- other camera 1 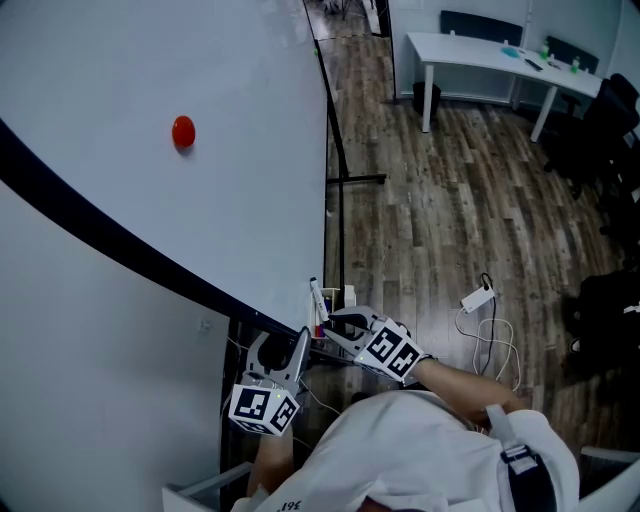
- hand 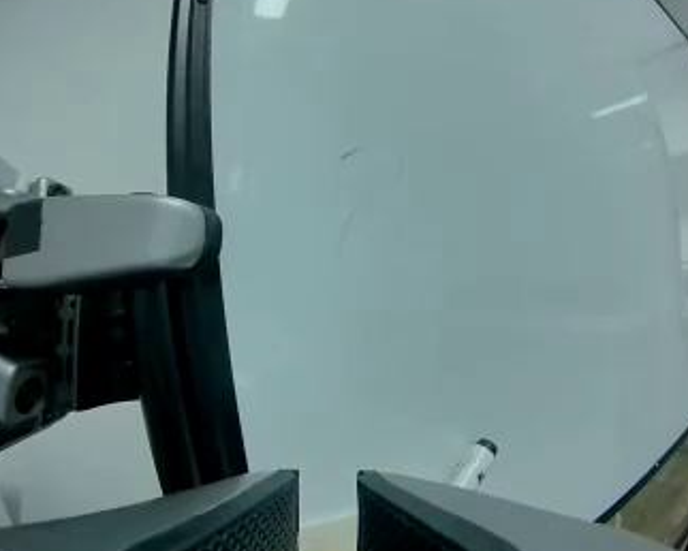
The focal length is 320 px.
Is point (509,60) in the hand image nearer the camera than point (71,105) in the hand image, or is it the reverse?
Point (71,105) in the hand image is closest.
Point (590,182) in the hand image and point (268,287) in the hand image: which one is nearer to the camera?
I'd say point (268,287) in the hand image.
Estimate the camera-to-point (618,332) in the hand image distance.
Around 869mm.
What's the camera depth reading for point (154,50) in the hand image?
About 661mm from the camera.
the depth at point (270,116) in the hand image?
Its depth is about 671mm.
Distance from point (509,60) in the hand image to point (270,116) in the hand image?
Somewhere around 743mm.
